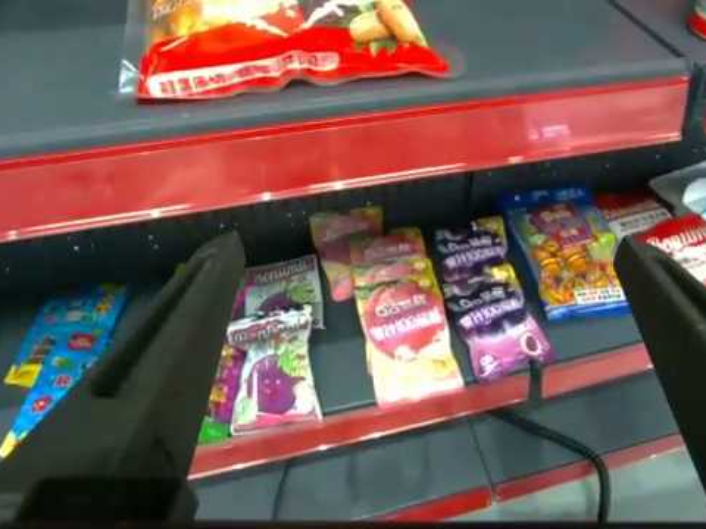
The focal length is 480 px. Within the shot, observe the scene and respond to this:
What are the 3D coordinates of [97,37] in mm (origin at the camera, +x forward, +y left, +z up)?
(331, 166, 148)

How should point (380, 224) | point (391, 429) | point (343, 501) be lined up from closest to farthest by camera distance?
point (391, 429)
point (380, 224)
point (343, 501)

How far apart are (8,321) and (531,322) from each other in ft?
2.312

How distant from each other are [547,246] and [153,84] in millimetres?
577

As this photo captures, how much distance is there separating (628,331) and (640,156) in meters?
0.331

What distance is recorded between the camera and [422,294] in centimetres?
64.0

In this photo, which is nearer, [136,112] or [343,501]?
[136,112]

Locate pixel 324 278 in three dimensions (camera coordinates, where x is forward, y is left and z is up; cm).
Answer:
(71.3, 4.1, -2.1)

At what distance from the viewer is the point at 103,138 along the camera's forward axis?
0.837 ft

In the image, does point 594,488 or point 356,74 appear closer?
point 356,74

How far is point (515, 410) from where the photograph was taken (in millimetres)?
973

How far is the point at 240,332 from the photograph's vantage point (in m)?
0.626

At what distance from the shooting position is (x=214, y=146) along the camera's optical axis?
25.9cm

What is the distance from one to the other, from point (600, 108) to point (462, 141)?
0.092 meters

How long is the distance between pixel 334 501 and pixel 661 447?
2.241 ft

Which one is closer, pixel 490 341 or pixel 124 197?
pixel 124 197

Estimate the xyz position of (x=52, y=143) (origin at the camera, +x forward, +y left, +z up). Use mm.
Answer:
(253, 149, 60)

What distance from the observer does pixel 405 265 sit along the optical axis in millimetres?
687

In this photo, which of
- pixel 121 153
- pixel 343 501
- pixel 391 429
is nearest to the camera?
pixel 121 153

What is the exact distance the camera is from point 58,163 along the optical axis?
0.837ft

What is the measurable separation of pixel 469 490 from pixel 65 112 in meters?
0.888

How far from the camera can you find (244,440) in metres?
0.571

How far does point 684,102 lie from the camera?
0.292 m
